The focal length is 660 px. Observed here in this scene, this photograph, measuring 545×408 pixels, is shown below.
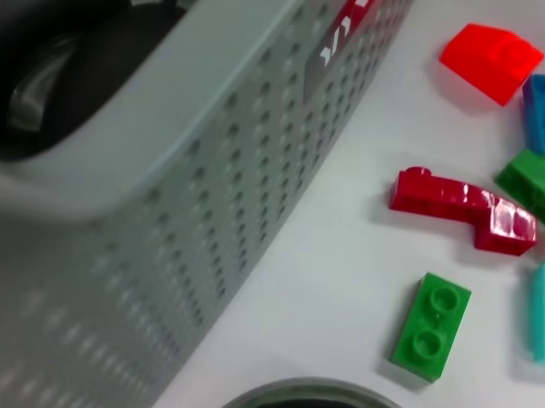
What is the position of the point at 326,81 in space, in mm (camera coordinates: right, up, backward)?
(13, 30, -161)

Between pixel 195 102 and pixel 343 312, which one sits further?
pixel 343 312

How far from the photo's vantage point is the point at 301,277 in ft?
0.761

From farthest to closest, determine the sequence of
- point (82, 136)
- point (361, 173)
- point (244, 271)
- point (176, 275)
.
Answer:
point (361, 173) → point (244, 271) → point (176, 275) → point (82, 136)

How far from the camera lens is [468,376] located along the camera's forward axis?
0.726 feet

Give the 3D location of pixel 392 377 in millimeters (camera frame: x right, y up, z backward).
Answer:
(39, -57, -220)

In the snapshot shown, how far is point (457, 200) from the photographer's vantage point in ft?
0.755

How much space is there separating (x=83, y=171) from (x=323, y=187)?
0.575 ft

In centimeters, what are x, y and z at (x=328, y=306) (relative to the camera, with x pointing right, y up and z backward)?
(1.9, -3.5, -22.8)

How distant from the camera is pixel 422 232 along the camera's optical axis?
0.786ft

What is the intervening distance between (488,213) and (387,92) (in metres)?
0.063

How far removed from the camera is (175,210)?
0.114 meters

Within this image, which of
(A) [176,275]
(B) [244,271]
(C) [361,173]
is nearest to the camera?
(A) [176,275]

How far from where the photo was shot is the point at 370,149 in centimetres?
25.2

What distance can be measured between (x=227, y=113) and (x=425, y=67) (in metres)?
0.177

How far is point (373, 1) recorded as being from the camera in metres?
0.164

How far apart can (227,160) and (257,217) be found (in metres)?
0.058

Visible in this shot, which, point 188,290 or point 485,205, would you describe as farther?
point 485,205

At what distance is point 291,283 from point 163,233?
0.393 ft

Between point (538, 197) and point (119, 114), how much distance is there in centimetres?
19.2

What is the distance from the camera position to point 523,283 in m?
0.233

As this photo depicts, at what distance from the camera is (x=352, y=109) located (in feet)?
0.808
